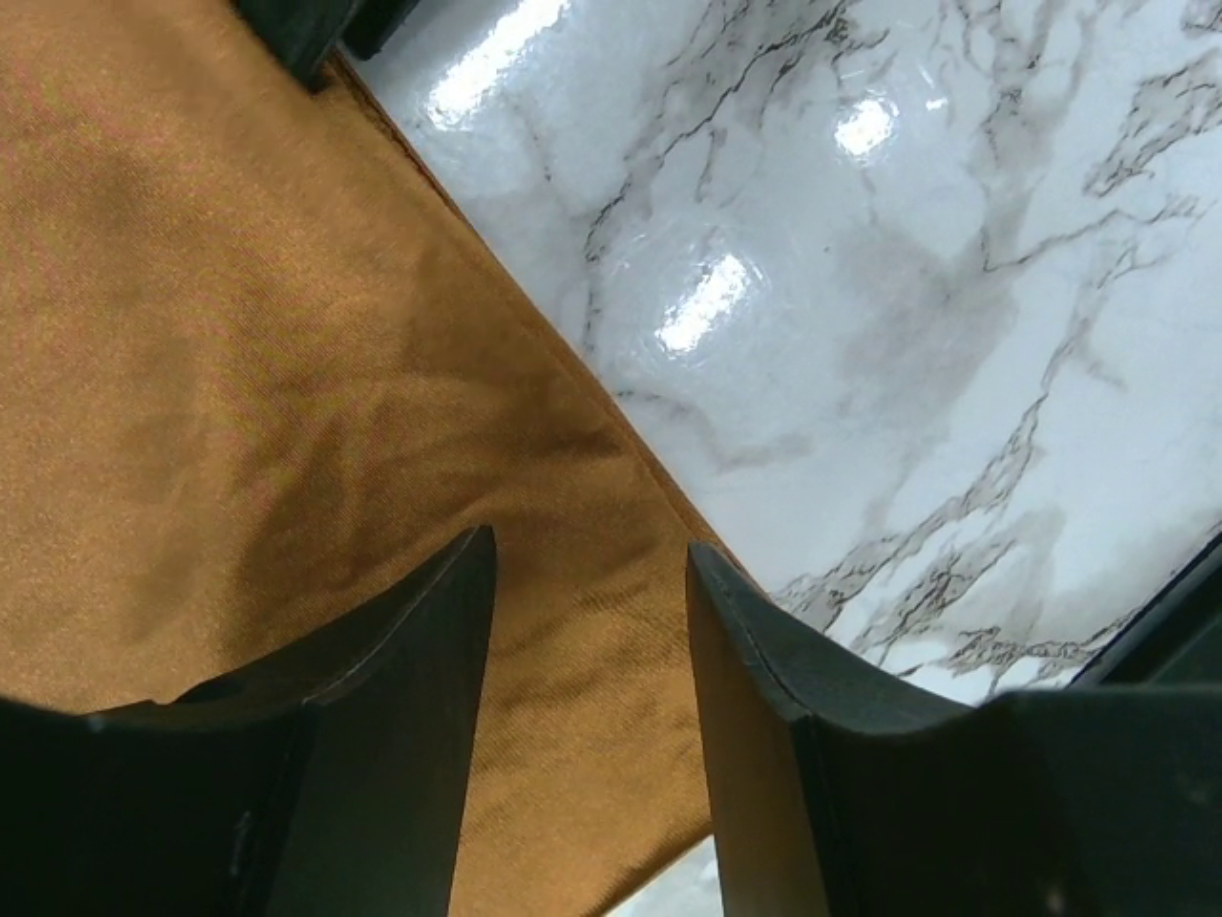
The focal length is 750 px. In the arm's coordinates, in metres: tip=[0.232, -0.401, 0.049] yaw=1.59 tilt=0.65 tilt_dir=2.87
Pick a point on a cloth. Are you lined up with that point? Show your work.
Cloth: at (277, 377)
Spot straight below the gripper: (563, 517)
Gap right in the picture ≈ -0.059 m
Gap up in the picture ≈ 0.035 m
Picture right, in the arm's axes = (cos(yaw), sin(yaw)) = (cos(1.59), sin(1.59)) = (-0.019, 1.000)
Picture up, in the arm's axes = (-sin(yaw), cos(yaw)) = (-1.000, -0.019)
Move = gap right × picture right + gap up × picture up = -0.059 × (-0.019, 1.000) + 0.035 × (-1.000, -0.019) = (-0.034, -0.060) m
Goal = tip + move = (0.232, -0.401) + (-0.034, -0.060) = (0.198, -0.461) m
Distance to move = √((-0.034)² + (-0.060)²) = 0.069 m
Lined up (within 0.02 m)? 0.069 ≥ 0.02, so no
